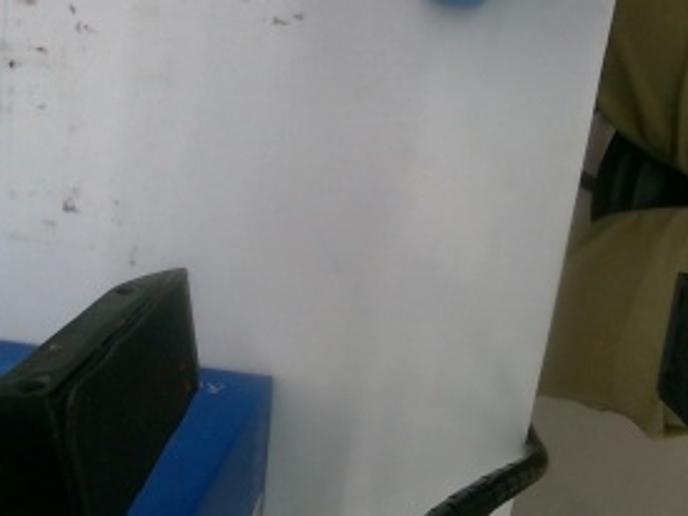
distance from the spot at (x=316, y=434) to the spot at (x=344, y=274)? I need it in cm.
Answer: 8.8 cm
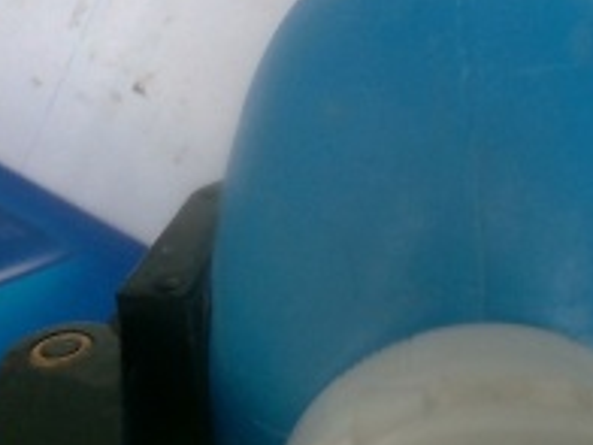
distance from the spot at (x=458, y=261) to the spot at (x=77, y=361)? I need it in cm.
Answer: 4.1 cm
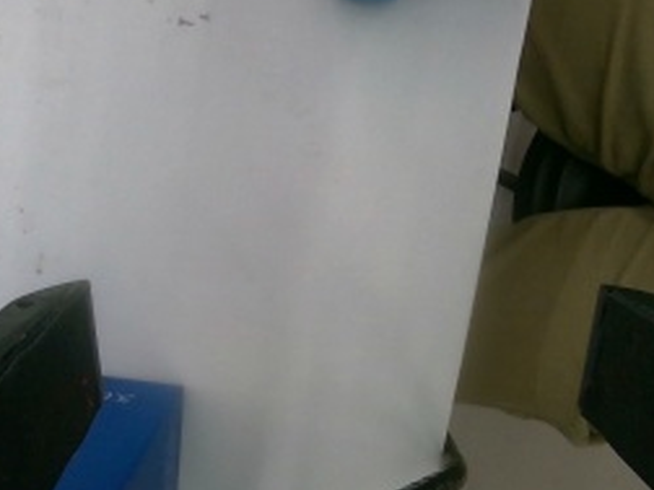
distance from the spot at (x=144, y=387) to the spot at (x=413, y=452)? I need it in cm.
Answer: 14.3 cm
